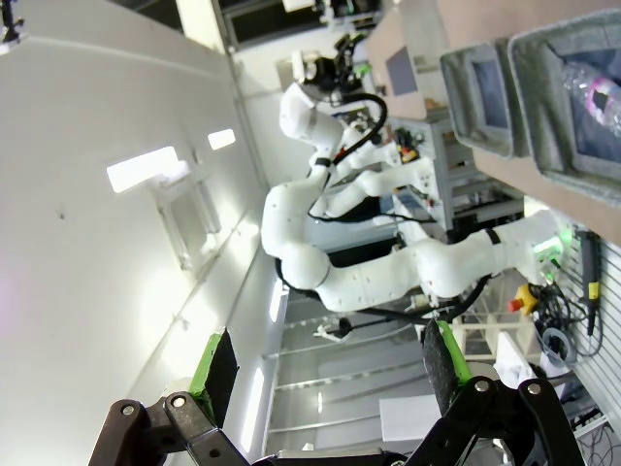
what is distance of pixel (x=64, y=394) to the camera
I need it in meters. Tell me briefly.
Answer: It's roughly 1.2 meters from the lens.
Quick one: depth of pixel (x=261, y=403), in meters? Tell me briefly.
Answer: It's 3.5 meters away.
What distance separates pixel (x=115, y=188) from pixel (x=64, y=394), in meters? Tell me briefly.
Answer: 1.4 meters or so.
